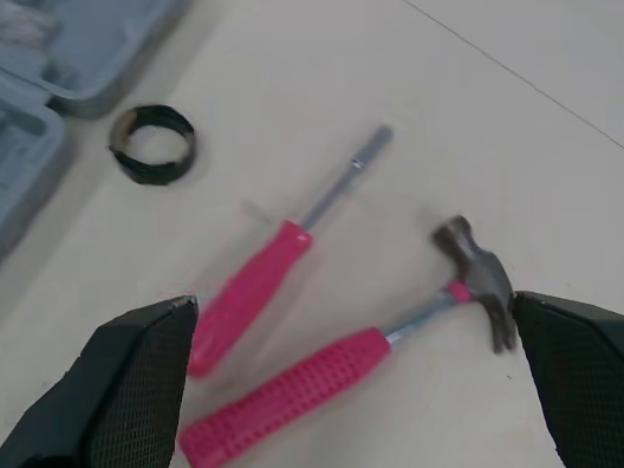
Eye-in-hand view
What's the distance to the black tape roll at pixel [148, 115] from the camera position? Give it in m.

around 0.245 m

Edge to edge, how wide is the black tape roll at pixel [148, 115]? Give it in m.

around 0.043 m

What is the depth value of the pink-handled screwdriver at pixel [251, 288]? Give it in m.

around 0.215 m

Estimate the distance between the camera and the hammer at pixel [225, 434]. Give it in m.

around 0.195 m

